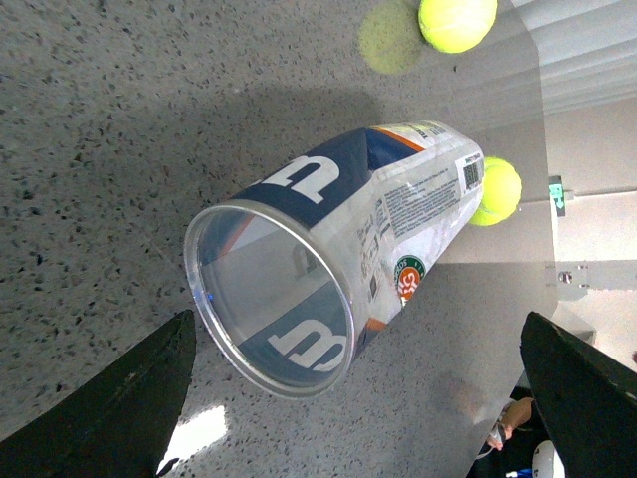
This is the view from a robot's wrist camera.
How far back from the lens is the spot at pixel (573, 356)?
8.2 centimeters
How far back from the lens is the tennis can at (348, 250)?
12.4 centimeters
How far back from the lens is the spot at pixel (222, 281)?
15.8 centimeters
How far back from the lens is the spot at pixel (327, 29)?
25.6 centimeters
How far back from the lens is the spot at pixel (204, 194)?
17.0 centimeters
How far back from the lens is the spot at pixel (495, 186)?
36.4 centimeters
